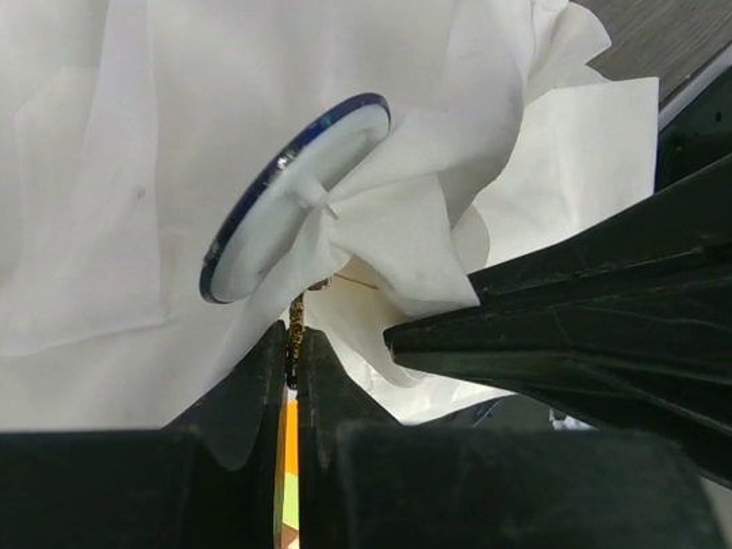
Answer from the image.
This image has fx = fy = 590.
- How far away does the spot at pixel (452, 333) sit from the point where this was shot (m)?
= 0.118
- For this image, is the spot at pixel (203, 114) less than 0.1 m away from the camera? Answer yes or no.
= No
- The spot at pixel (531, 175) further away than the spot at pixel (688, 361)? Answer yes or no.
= Yes
